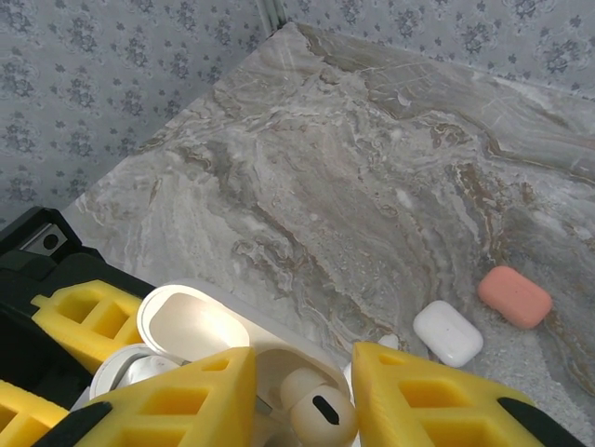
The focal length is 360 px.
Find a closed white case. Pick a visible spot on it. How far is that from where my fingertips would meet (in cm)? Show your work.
Where the fingertips would meet: at (303, 361), depth ≈ 9.4 cm
Closed white case: at (448, 332), depth ≈ 33.5 cm
Ahead = object depth - fingertip depth = 33.5 - 9.4 = 24.1 cm
Right of the fingertips ≈ 13.7 cm
Down from the fingertips ≈ 6.6 cm
Distance = sqrt(ahead^2 + right^2 + down^2) = sqrt(24.1^2 + 13.7^2 + 6.6^2) = 28.5 cm
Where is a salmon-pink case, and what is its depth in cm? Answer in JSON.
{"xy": [514, 296], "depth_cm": 33.9}
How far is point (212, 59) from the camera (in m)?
0.729
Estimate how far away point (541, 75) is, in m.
0.505
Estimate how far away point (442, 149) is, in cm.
47.6
